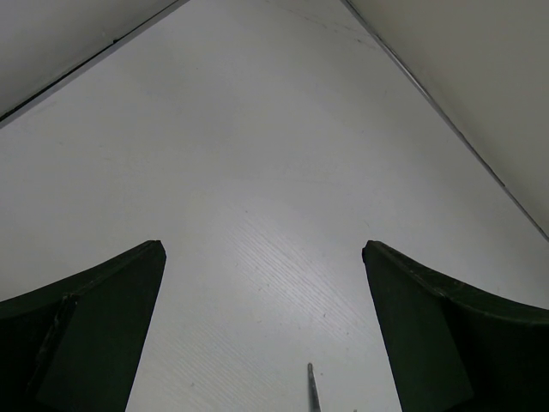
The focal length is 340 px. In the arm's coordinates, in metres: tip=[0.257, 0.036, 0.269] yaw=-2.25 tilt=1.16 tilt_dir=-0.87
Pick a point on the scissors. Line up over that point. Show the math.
Scissors: at (313, 394)
Spot straight below the gripper: (183, 272)
Error right in the image ~ 0.167 m
Error up in the image ~ -0.148 m
Image right, in the arm's axes = (cos(yaw), sin(yaw)) = (cos(-2.25), sin(-2.25)) = (-0.628, -0.778)
Image up, in the arm's axes = (-sin(yaw), cos(yaw)) = (0.778, -0.628)
Move = error right * image right + error up * image up = 0.167 * (-0.628, -0.778) + (-0.148) * (0.778, -0.628) = (-0.220, -0.037) m
Goal = tip + move = (0.257, 0.036) + (-0.220, -0.037) = (0.037, -0.001) m
Length of the move = sqrt((-0.220)**2 + (-0.037)**2) = 0.223 m
Lined up already (within 0.02 m)? 0.223 >= 0.02, so no
